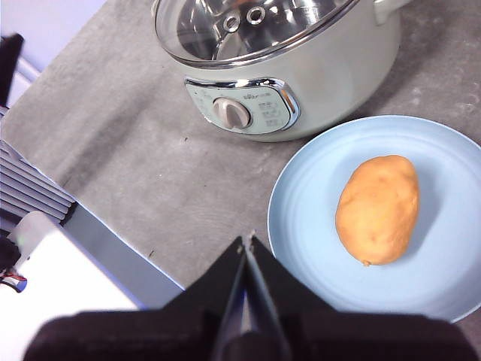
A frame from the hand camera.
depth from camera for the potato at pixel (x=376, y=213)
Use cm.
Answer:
The camera is 26.0 cm from the potato at pixel (x=376, y=213).
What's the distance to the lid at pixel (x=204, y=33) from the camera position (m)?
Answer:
Approximately 0.411 m.
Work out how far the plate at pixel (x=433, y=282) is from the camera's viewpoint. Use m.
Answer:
It's roughly 0.272 m from the lens.
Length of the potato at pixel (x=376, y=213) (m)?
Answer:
I'd guess 0.092 m.
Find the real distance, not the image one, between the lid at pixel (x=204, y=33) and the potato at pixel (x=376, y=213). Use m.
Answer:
It's about 0.294 m.
